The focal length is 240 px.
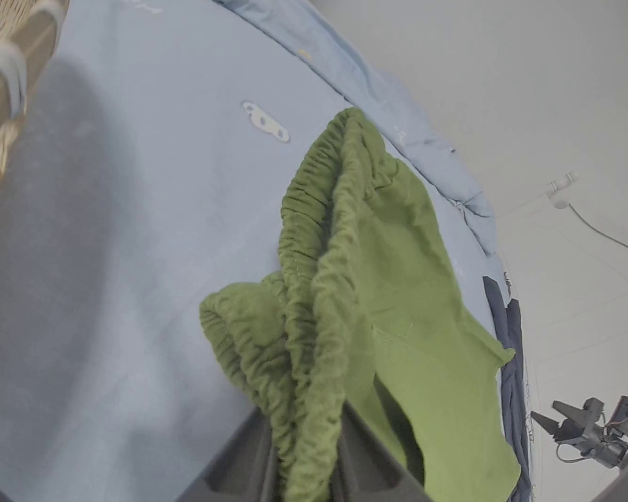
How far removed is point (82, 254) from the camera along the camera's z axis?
0.238 ft

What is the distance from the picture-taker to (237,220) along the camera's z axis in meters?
0.133

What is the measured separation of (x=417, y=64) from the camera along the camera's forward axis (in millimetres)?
1093

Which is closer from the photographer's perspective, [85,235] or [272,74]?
[85,235]

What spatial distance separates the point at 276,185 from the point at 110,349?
0.139 metres

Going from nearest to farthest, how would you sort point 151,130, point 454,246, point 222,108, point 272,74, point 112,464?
point 112,464
point 151,130
point 222,108
point 272,74
point 454,246

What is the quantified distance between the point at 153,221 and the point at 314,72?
0.410 m

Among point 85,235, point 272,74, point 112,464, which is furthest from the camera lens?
point 272,74

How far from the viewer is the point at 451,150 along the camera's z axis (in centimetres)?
62.9

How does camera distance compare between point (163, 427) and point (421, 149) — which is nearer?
point (163, 427)

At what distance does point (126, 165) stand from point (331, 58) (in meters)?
0.455

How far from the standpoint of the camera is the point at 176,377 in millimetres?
79

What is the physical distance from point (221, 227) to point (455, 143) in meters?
1.718

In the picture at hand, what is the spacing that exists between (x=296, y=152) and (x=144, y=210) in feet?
0.461

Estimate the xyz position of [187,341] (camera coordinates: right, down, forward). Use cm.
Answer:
(-5.2, 3.6, 8.8)

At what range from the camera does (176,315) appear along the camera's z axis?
9.0 centimetres

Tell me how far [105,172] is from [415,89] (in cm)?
159.7

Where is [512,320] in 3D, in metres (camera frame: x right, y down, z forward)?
(0.592, 0.191, 0.584)

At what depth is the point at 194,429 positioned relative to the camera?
2.88 inches

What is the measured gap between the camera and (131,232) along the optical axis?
0.297 feet

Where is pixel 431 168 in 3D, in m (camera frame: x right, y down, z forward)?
(0.276, -0.199, 0.535)

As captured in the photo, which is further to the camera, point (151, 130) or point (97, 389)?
point (151, 130)

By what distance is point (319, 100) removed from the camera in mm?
306
